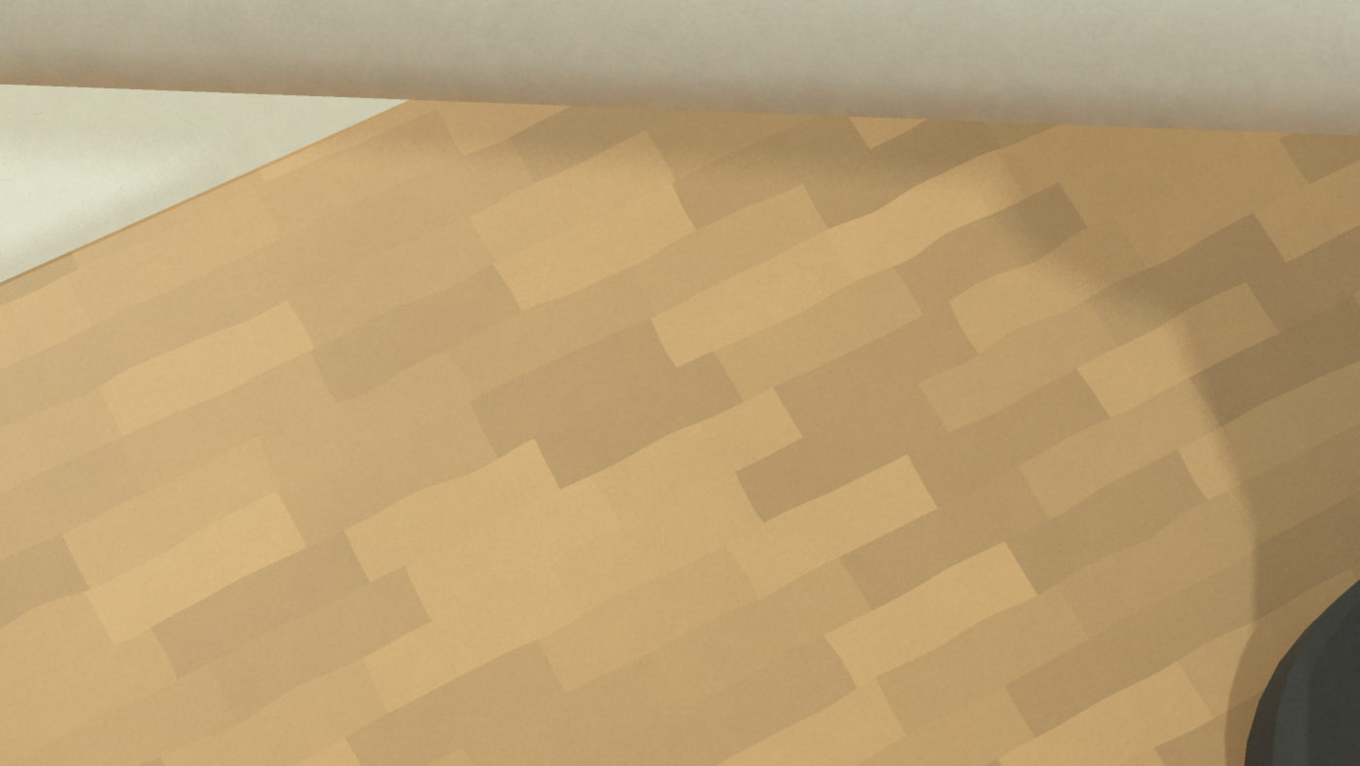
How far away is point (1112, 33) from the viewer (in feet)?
0.825

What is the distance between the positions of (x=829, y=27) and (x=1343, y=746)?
15.30 inches

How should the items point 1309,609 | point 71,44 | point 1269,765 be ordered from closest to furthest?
point 71,44 → point 1269,765 → point 1309,609

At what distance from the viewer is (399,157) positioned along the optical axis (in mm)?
681

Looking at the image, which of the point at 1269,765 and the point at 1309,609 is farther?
the point at 1309,609

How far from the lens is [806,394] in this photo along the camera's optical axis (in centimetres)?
66.3

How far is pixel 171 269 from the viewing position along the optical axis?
666 millimetres

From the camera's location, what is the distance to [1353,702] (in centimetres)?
60.5

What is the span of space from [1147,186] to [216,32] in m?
0.447

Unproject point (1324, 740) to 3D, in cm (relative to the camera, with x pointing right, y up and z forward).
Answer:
(15.1, -8.4, 60.1)

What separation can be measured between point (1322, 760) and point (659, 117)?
24.0 centimetres

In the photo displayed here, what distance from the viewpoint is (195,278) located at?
0.665m

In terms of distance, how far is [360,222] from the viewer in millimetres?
674

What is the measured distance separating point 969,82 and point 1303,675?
0.378 meters

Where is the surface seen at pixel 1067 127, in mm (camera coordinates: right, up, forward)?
(105, 69, 696)

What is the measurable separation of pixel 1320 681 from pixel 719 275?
0.606 feet

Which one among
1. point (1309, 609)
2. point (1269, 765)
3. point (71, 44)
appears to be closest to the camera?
point (71, 44)

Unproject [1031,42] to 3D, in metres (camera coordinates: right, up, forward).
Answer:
(0.035, 0.034, 0.255)

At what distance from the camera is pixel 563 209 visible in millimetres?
678

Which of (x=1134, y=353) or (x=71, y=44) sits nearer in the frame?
(x=71, y=44)

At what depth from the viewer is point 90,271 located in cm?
66.4

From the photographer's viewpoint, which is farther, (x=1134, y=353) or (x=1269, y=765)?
(x=1134, y=353)

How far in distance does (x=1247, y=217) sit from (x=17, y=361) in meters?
0.325
